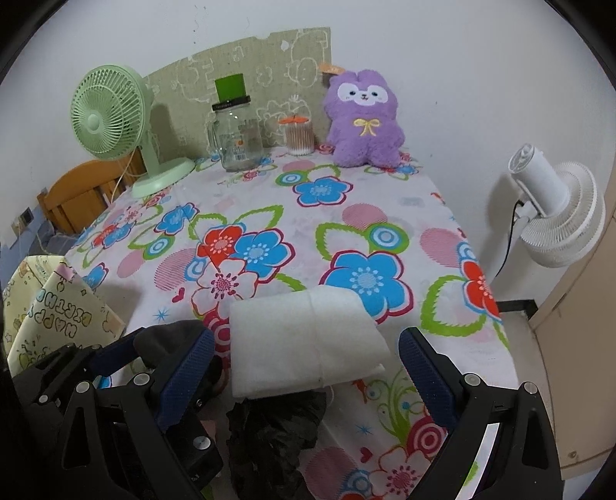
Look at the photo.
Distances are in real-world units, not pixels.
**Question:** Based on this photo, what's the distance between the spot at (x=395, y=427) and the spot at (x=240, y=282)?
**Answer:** Roughly 175mm

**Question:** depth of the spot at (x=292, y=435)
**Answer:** Roughly 98mm

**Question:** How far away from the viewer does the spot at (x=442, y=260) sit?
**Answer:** Roughly 209mm

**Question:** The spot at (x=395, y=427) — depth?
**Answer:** Roughly 114mm

